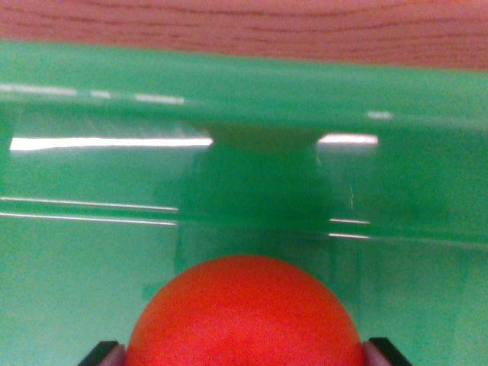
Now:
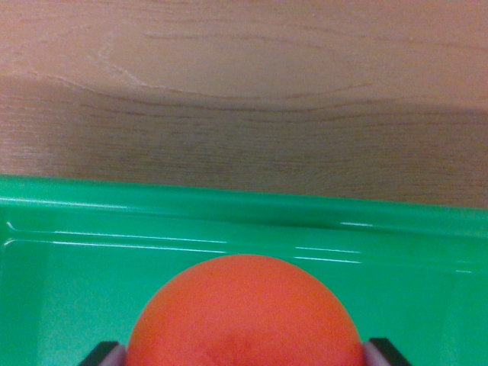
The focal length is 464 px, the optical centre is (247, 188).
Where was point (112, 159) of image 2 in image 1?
hidden
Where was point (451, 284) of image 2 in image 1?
out of view
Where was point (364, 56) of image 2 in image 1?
out of view
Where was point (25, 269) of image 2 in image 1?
out of view
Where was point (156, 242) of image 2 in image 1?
[113, 211]
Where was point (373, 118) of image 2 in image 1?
[442, 25]
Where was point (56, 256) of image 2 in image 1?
out of view
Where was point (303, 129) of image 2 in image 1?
[335, 42]
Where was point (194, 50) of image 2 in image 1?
out of view
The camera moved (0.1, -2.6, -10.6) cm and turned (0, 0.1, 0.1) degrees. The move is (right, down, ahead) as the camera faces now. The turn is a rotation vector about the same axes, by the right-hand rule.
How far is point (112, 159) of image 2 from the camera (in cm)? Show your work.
Match in image 1: hidden, so can't triangulate
Depth by eye ≈ 32.0 cm
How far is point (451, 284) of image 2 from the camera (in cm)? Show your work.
Match in image 1: out of view, so can't triangulate
Depth by eye ≈ 31.0 cm
